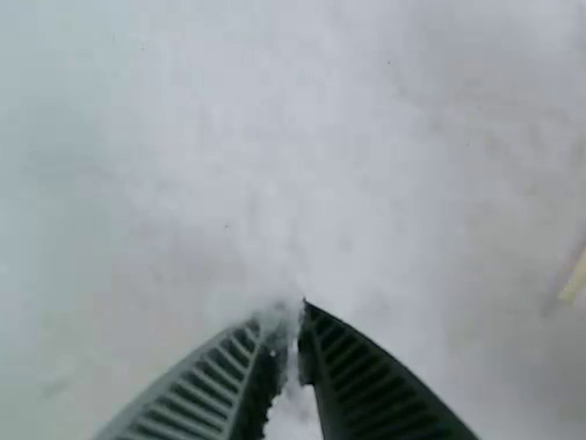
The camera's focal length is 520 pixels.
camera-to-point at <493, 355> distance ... 15.6 cm.
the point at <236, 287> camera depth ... 18.1 cm.
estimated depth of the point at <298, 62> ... 18.9 cm.
